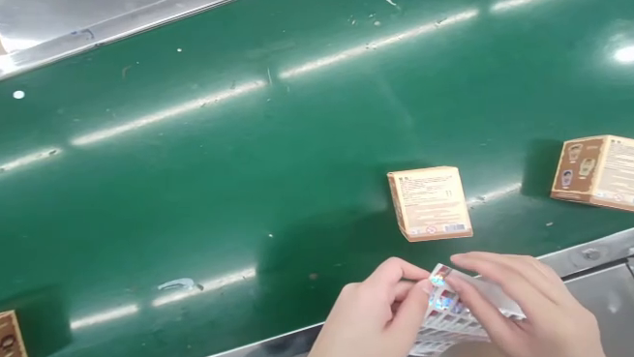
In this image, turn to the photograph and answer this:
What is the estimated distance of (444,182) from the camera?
1.126ft

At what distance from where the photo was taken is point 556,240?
15.68 inches

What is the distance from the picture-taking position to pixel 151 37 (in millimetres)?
437

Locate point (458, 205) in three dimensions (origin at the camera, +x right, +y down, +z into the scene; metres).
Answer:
(0.161, 0.039, 0.342)

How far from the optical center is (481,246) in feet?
1.349

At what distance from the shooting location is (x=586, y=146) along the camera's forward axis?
1.145 ft

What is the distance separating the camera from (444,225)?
13.58 inches

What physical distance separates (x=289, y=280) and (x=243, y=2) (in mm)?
527

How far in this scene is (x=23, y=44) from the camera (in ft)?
1.507

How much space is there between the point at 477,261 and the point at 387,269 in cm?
7.3

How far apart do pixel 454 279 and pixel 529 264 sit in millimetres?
59

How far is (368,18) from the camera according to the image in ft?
1.317

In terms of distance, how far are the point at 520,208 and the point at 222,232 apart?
0.413m

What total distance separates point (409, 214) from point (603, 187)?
0.217 meters

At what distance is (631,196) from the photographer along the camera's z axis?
1.063 feet

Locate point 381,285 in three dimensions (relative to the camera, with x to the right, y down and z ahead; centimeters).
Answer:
(4.9, 10.4, 23.7)

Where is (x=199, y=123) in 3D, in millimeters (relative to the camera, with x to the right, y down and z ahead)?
(-170, -106, 440)

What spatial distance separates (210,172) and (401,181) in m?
0.266
